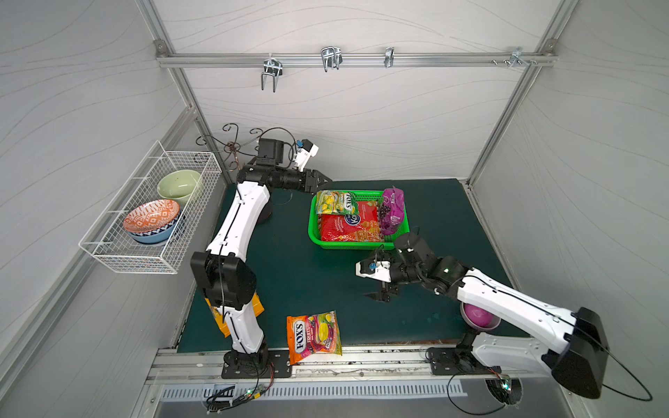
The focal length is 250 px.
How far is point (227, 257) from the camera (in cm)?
47.3
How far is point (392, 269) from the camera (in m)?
0.656
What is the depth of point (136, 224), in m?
0.619
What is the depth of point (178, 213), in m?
0.616
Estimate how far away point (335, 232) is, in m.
0.947
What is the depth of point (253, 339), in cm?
62.3
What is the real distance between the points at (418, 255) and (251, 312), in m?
0.407
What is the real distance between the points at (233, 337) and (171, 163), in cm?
55.9
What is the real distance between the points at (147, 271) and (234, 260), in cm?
30.5
